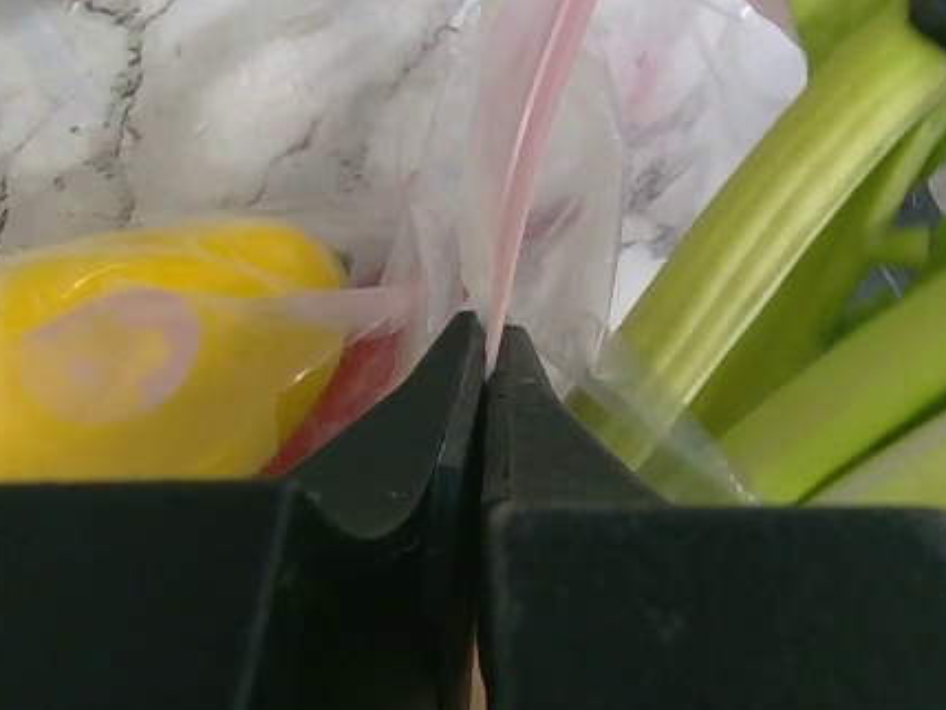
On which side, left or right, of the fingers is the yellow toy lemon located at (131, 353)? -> left
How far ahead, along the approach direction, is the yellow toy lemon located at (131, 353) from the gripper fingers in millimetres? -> 12
